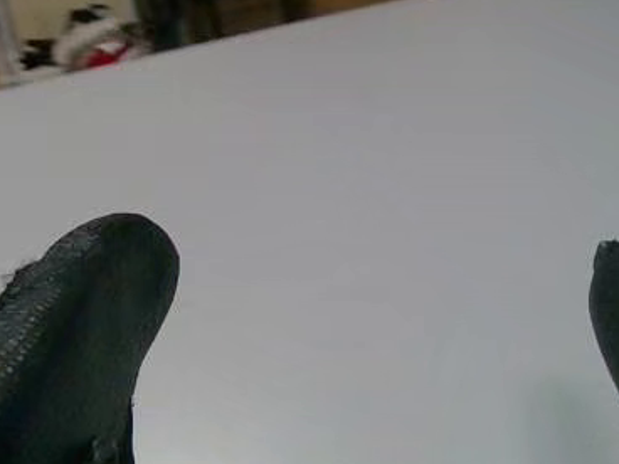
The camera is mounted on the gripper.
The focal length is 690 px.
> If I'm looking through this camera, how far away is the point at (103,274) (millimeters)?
78 millimeters
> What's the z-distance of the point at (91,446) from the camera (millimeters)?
72 millimeters
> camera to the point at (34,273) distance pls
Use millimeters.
78 millimeters
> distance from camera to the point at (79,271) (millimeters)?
76 millimeters
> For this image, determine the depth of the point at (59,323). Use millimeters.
69 millimeters
